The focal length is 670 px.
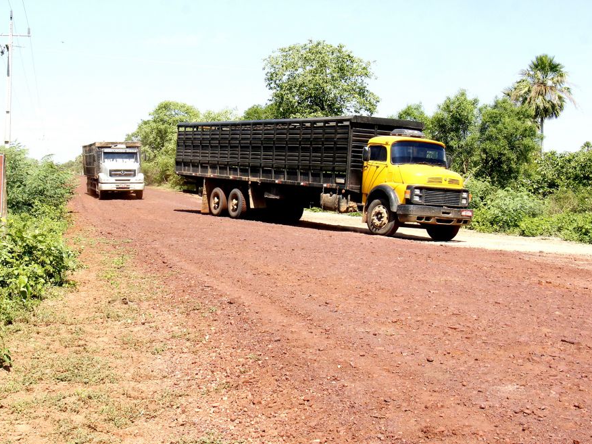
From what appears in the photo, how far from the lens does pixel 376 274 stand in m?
10.6

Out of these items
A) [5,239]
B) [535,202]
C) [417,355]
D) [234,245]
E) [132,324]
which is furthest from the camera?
[535,202]

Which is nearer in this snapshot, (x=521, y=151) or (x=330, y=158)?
(x=330, y=158)

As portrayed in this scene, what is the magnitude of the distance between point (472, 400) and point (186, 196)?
3631 cm

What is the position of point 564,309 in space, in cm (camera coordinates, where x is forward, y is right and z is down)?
(849, 339, 111)

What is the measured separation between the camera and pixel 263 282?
10008 mm

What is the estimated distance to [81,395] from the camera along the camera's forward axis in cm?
562

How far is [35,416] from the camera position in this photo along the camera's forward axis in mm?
5194

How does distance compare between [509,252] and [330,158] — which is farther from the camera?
[330,158]

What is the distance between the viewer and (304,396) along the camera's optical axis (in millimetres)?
5522

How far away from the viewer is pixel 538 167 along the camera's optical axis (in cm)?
3082

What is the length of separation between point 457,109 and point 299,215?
1717 centimetres

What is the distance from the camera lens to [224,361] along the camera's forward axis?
6.49 meters

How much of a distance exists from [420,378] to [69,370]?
3.24m

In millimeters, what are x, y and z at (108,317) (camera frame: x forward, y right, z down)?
(8225, -2320, 1187)

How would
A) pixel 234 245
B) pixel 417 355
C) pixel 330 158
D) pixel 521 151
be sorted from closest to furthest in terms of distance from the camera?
pixel 417 355 < pixel 234 245 < pixel 330 158 < pixel 521 151

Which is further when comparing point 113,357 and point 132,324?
point 132,324

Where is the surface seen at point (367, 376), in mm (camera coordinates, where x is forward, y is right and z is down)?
(5891, 633, 1356)

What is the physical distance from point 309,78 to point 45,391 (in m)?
36.9

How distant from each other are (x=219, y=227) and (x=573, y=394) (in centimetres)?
1370

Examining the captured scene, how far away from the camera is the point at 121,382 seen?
5972 millimetres

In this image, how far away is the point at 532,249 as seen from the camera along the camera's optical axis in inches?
620

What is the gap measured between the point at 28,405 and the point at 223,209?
61.3ft
